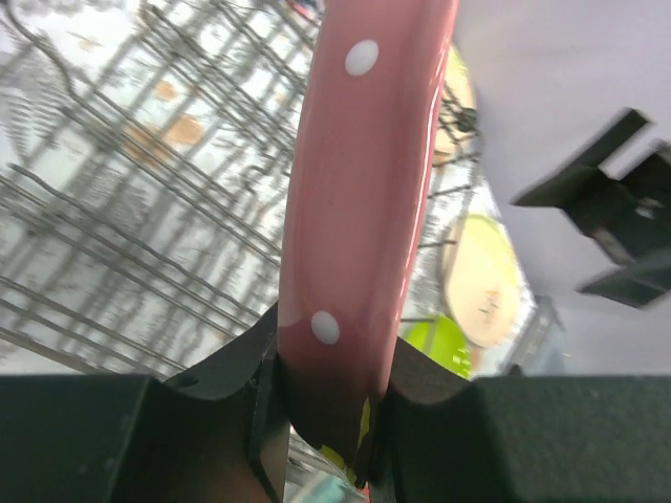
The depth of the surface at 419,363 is 8.5 cm.
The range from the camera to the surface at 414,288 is 55.9 cm.
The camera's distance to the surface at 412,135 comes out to 6.9 cm.
